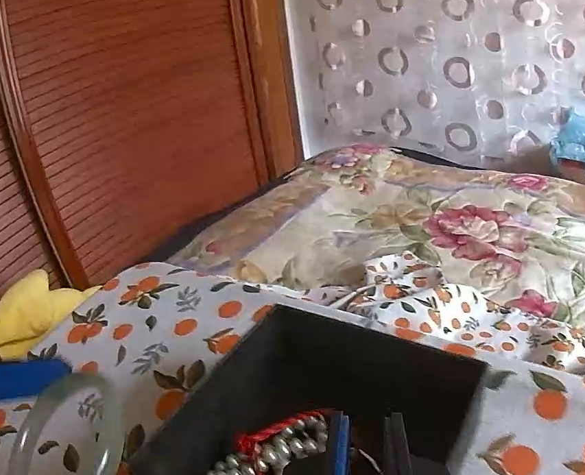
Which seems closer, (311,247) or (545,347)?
(545,347)

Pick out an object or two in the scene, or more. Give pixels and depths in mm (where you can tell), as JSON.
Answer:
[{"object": "box", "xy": [300, 369], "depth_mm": 242}, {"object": "wooden headboard", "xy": [26, 67]}, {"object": "pearls", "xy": [259, 465], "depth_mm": 189}, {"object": "bangle", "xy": [67, 430]}]

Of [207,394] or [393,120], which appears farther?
[393,120]

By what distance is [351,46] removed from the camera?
196.2 cm

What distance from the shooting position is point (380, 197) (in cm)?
117.5

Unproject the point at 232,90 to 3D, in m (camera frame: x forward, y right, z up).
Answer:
(1.205, -0.187, 0.440)

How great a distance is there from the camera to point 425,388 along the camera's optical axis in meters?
0.194

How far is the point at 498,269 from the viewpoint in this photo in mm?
776

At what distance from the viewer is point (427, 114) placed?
6.273 ft

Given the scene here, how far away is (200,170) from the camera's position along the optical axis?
1.166 metres

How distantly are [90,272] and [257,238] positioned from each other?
0.403m

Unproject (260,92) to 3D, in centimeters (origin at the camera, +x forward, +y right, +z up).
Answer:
(127.9, -11.2, 45.9)

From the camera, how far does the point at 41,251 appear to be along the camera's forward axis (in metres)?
0.829

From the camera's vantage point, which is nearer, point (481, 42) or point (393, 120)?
point (481, 42)

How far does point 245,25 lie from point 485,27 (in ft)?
3.470

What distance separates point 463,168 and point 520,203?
274 millimetres

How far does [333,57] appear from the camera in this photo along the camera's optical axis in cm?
204.6

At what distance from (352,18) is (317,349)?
2.029 m
